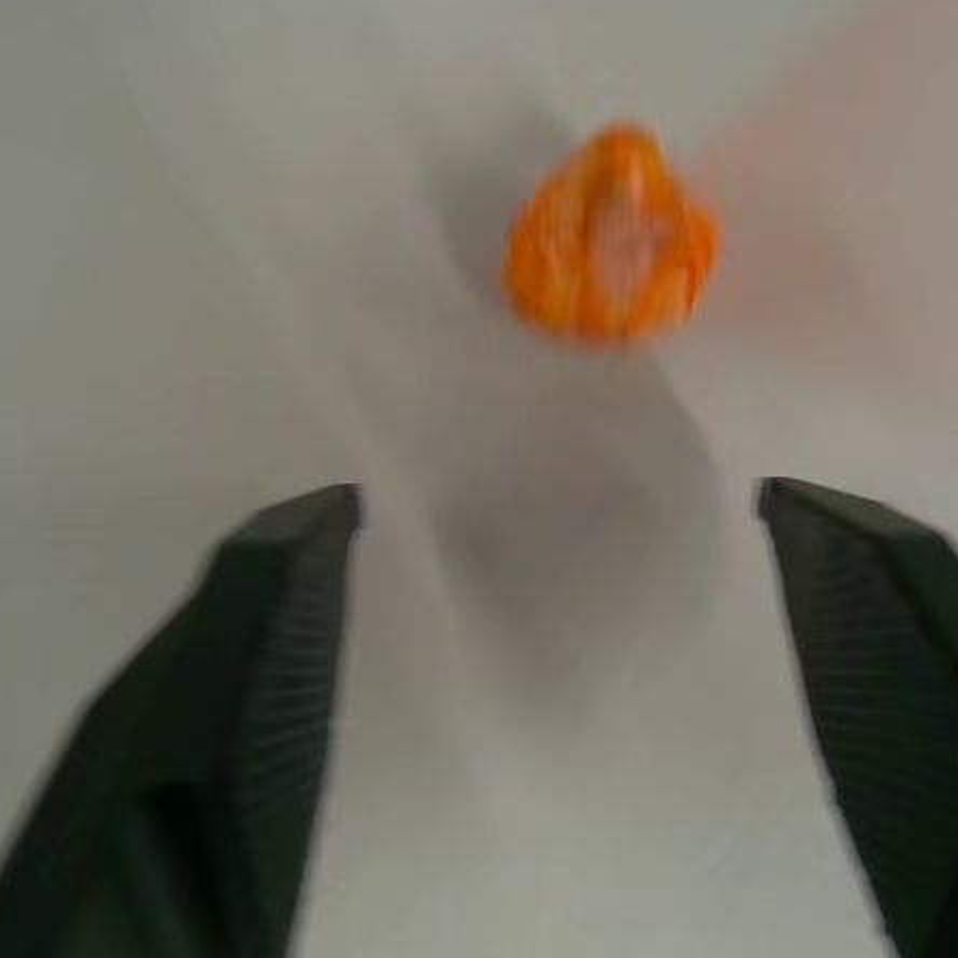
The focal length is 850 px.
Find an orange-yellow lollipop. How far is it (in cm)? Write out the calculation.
Location: (611, 231)
Opposite edges: (519, 314), (690, 190)
Apparent size = √((690 − 519)² + (314 − 190)²) = 211 px
Physical size ≈ 2.8 cm
Depth = focal length × physical size / apparent size = 850 × 2.8 / 211 = 11.3 cm
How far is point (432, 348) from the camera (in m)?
0.119
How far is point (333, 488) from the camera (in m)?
0.092
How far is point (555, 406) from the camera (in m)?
0.118
